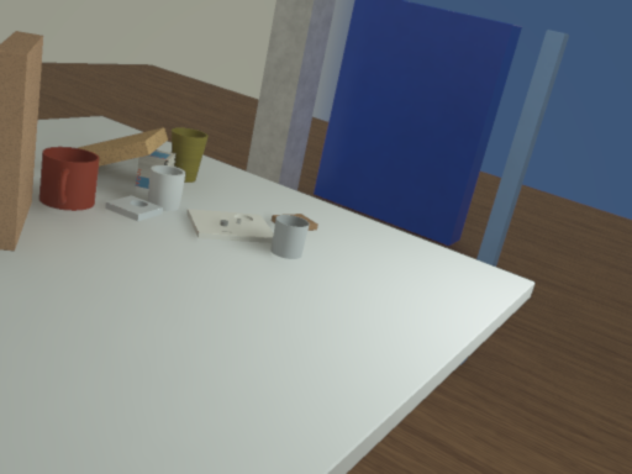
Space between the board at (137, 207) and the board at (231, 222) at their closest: 4.1 centimetres
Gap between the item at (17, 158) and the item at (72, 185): 1.3 centimetres
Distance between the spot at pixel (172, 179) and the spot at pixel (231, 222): 11.7 centimetres
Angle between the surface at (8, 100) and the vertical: 0 deg
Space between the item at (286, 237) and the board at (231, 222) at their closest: 1.1 centimetres
